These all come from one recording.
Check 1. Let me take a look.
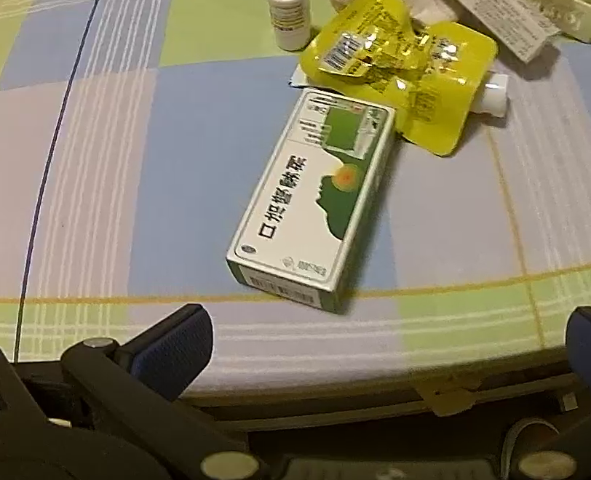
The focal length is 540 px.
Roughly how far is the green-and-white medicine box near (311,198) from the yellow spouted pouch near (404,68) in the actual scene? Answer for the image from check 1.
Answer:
10.1 centimetres
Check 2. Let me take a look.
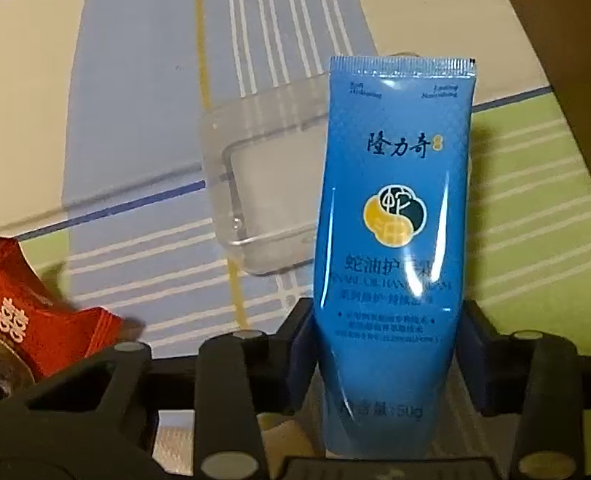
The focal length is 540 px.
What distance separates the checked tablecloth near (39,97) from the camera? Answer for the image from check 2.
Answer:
24.4 centimetres
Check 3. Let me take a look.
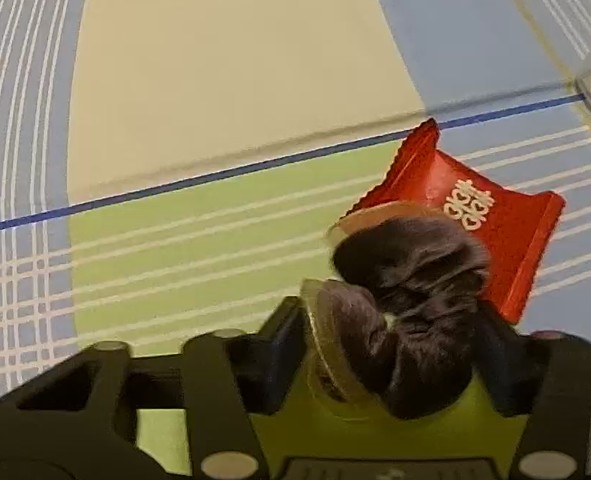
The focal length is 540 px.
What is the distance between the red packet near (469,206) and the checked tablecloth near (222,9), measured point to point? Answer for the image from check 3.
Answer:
15.1 centimetres
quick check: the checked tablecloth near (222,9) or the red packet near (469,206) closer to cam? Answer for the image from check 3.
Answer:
the red packet
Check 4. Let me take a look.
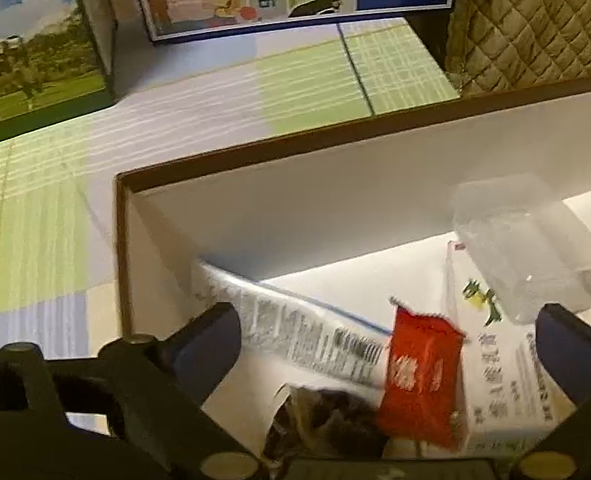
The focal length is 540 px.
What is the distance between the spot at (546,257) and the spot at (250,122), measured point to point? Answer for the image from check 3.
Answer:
12.3 centimetres
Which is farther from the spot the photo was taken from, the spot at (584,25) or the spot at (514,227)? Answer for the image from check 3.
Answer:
the spot at (584,25)
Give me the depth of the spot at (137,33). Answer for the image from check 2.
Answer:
24.7 centimetres
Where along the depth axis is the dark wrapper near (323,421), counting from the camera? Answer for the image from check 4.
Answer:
23.2 centimetres
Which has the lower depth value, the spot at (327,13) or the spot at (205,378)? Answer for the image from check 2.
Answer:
the spot at (205,378)
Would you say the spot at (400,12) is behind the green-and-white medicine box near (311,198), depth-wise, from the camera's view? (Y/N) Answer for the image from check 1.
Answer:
Y
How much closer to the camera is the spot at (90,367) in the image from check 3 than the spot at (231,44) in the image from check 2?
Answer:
13.8 centimetres
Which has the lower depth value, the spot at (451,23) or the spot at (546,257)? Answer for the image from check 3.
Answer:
the spot at (546,257)
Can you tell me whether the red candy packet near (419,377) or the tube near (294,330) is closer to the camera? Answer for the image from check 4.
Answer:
the red candy packet
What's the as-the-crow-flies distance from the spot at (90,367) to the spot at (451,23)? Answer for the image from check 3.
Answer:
20.9 centimetres
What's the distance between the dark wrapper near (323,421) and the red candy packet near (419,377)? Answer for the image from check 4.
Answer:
4.7 centimetres
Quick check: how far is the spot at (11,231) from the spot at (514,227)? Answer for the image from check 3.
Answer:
18.5 centimetres
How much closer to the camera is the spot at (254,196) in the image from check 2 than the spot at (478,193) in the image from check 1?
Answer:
9.5 centimetres
